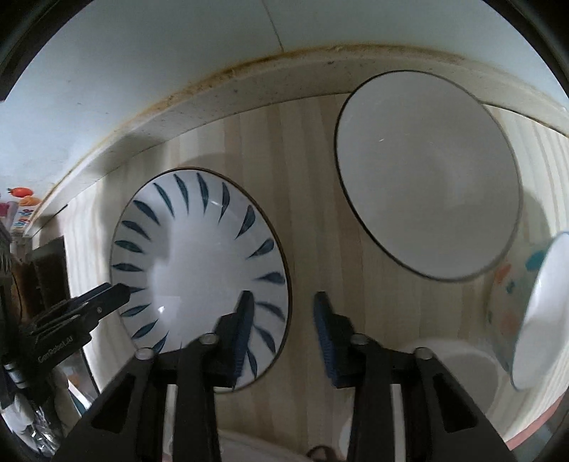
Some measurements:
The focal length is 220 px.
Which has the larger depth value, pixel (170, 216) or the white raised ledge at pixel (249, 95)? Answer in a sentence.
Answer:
My answer is pixel (170, 216).
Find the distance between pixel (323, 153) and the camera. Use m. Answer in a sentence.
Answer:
I'd estimate 0.152 m.
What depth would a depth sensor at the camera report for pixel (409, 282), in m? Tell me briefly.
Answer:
0.138 m or so.
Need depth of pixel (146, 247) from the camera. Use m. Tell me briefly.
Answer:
Close to 0.189 m.
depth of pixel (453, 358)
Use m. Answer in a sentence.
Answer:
Pixel (453, 358) sits about 0.124 m away.
